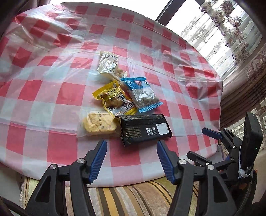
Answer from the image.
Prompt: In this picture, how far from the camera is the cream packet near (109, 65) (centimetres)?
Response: About 22.7 cm.

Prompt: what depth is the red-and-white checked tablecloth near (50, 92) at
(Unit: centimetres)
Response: About 16.1 cm.

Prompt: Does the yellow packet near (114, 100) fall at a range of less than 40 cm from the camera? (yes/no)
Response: Yes.

